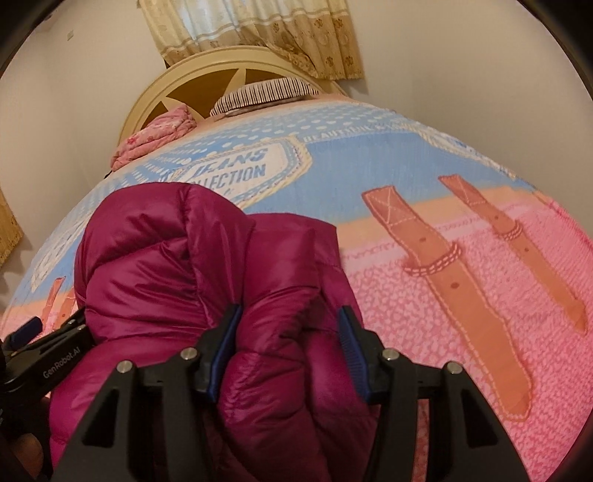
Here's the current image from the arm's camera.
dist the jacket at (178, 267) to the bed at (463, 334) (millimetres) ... 178
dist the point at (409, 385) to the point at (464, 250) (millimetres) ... 158
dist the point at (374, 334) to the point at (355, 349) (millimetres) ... 12
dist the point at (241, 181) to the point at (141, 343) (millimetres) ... 304
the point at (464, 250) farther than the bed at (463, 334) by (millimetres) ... 49
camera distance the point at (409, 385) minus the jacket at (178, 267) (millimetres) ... -54
